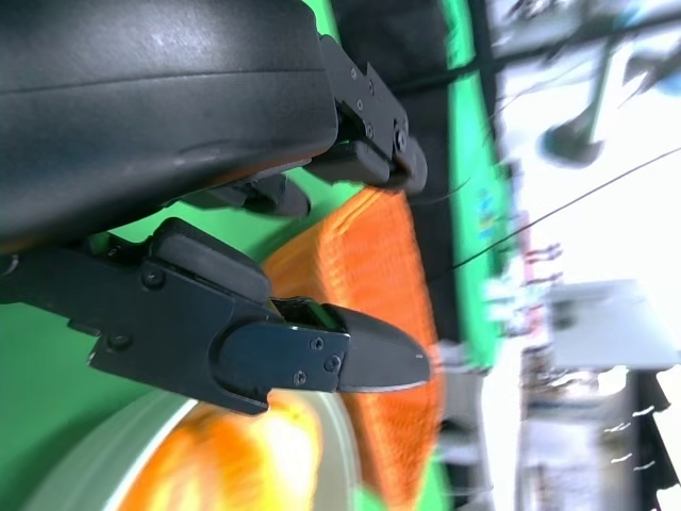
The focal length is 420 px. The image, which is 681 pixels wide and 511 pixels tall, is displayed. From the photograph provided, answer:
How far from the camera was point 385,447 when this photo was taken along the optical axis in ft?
1.118

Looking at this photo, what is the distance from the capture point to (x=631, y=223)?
6.301 ft

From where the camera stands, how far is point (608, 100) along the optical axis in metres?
1.228

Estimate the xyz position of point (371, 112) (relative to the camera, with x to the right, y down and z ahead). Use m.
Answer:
(0.007, -0.042, 0.121)

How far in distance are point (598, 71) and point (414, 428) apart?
1.233 metres

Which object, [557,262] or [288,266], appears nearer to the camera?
[288,266]

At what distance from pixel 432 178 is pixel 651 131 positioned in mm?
1375

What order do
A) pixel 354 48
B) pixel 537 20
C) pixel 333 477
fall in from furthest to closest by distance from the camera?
pixel 537 20 > pixel 354 48 > pixel 333 477

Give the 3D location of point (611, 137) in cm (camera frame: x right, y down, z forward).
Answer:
(111.7, -50.3, 174.0)

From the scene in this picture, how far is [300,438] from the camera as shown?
195mm

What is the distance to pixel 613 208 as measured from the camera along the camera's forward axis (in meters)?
1.906

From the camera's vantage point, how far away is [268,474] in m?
0.165

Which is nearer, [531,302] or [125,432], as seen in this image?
[125,432]

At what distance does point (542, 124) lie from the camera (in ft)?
5.874

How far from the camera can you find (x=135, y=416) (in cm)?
16.9

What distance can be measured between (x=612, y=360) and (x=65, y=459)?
1372 mm

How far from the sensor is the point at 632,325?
1.290m

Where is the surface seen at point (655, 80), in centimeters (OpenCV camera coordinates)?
(102.7, -58.6, 136.5)

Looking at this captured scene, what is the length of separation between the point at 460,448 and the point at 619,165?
1.405 meters

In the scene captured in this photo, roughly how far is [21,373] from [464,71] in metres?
0.806

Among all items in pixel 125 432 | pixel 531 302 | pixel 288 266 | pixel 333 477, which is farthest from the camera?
pixel 531 302

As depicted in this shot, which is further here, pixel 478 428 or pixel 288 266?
pixel 478 428

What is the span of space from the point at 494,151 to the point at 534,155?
2.576 ft
